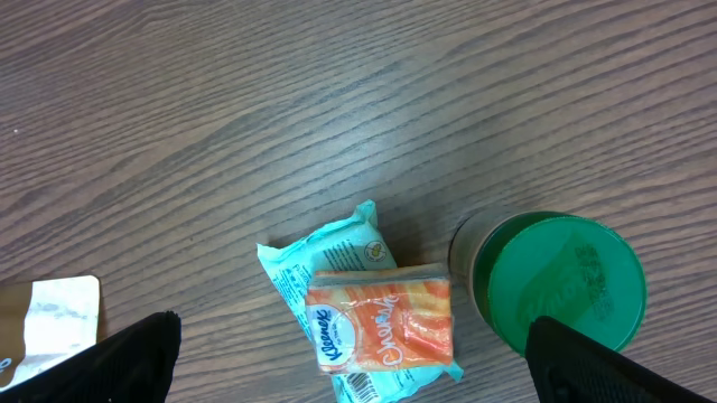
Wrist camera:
If the green cap near (566, 273) were pushed directly away from the orange packet near (376, 309), would it move to the left or right in the image?
Answer:
Right.
In a pixel editor, which arrow, left or right, would you hold to drag a marker placed on the orange packet near (376, 309) over to the green cap near (566, 273)?
Answer:
Right.
